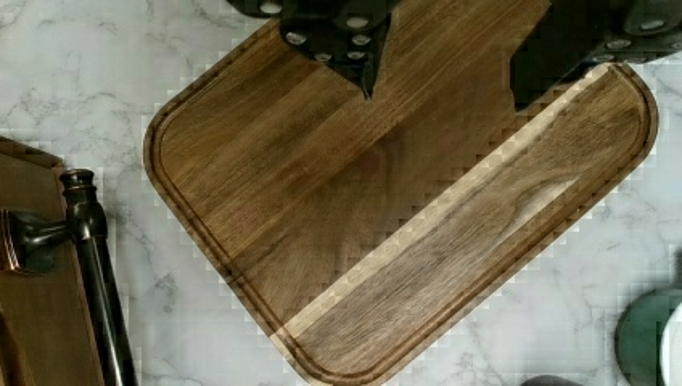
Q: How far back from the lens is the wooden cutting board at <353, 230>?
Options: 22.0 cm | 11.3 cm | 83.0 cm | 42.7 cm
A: 42.7 cm
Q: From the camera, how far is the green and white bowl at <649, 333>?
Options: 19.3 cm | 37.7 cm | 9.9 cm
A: 37.7 cm
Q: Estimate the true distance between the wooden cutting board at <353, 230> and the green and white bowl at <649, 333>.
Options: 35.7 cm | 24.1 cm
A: 24.1 cm
